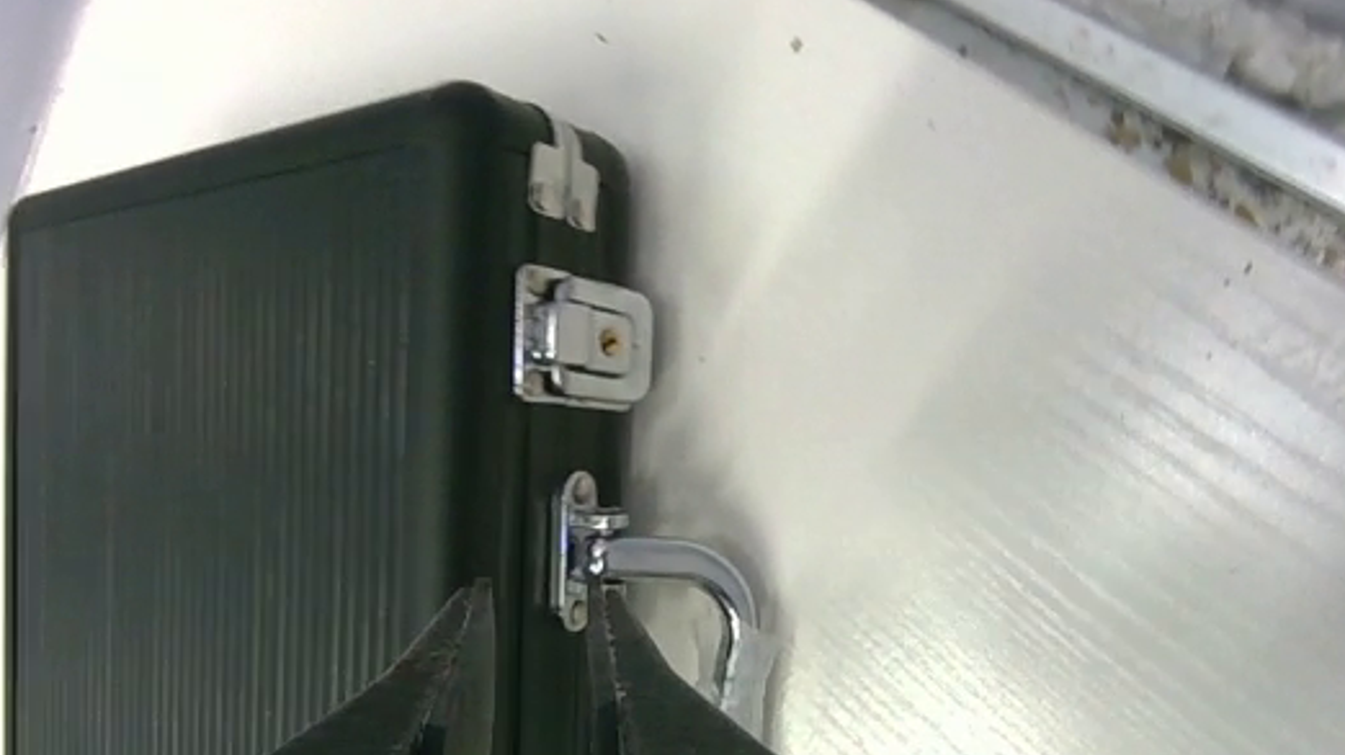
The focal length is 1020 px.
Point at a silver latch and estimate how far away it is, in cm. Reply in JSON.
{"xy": [586, 338], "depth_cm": 21.4}
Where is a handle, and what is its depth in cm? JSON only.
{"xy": [709, 565], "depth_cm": 22.0}
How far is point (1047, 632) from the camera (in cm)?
19.1
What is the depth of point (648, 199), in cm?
24.4
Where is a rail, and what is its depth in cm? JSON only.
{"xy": [1042, 39], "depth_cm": 20.6}
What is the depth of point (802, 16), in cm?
21.9
